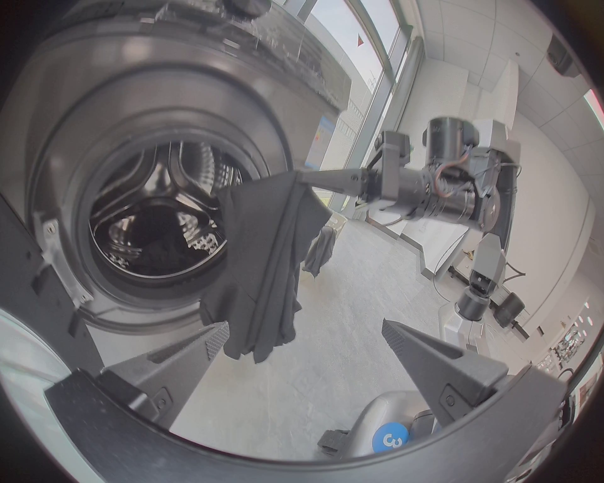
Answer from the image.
- Report the depth value at the hanging garment @ <266, 252>. In millimeters, please.
- 202 mm or so.
- Report the depth value at the surface at <225, 145>. In millimeters, please.
- 189 mm or so.
- Report the depth value at the surface at <389, 238>. In millimeters, please.
- 2175 mm or so.
- Report the depth value at the surface at <427, 248>. In millimeters, please.
- 1745 mm or so.
- Report the depth value at the surface at <296, 248>. In millimeters, please.
- 213 mm or so.
- Report the depth value at the surface at <289, 391>. In millimeters, please.
- 426 mm or so.
